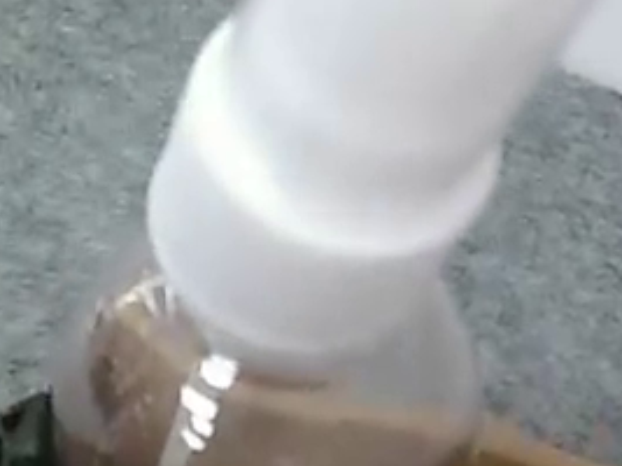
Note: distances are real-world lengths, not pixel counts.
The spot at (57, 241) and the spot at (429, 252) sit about 16.2 centimeters from each other.
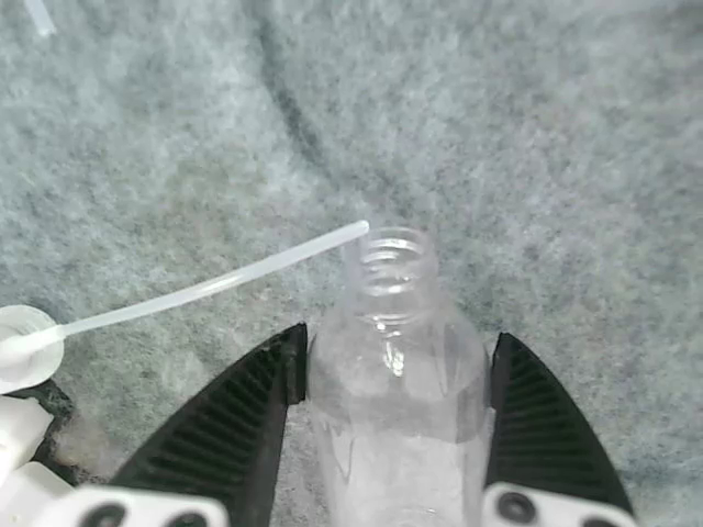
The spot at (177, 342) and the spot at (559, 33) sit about 12.4 centimeters from each other.
